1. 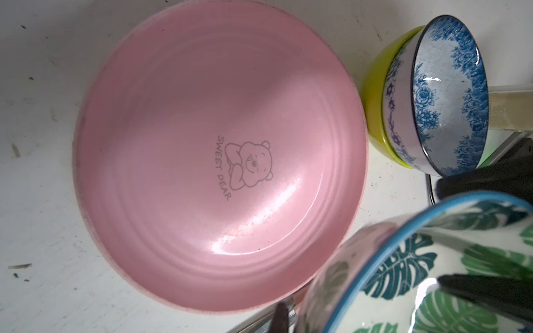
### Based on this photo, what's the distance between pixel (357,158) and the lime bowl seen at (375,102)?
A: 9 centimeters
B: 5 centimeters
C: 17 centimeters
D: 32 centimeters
B: 5 centimeters

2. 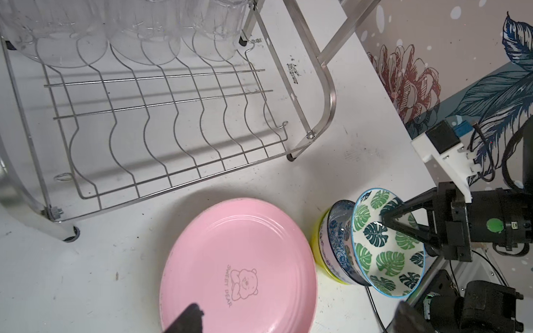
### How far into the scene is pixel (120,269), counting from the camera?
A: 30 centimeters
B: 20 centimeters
A: 30 centimeters

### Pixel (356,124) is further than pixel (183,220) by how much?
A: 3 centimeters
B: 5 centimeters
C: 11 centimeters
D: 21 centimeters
D: 21 centimeters

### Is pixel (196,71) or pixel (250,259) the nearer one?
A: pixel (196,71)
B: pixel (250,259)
B: pixel (250,259)

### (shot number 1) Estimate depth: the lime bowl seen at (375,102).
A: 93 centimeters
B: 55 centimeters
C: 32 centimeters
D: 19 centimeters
D: 19 centimeters

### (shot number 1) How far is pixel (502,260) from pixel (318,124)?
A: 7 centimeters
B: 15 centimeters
B: 15 centimeters

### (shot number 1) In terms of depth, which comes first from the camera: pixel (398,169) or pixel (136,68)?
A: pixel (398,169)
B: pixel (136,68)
B: pixel (136,68)

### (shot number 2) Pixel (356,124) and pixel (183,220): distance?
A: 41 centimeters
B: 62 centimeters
A: 41 centimeters

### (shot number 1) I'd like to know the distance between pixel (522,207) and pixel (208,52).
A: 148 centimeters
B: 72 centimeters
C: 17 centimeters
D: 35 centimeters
C: 17 centimeters

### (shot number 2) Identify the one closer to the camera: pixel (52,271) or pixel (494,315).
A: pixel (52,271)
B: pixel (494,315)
A: pixel (52,271)

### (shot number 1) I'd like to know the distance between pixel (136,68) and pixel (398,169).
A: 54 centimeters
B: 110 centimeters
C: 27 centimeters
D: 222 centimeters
C: 27 centimeters

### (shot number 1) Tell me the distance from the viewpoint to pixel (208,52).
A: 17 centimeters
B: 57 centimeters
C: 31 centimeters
A: 17 centimeters

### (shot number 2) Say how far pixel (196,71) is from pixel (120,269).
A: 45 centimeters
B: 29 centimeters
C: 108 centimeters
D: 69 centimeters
B: 29 centimeters

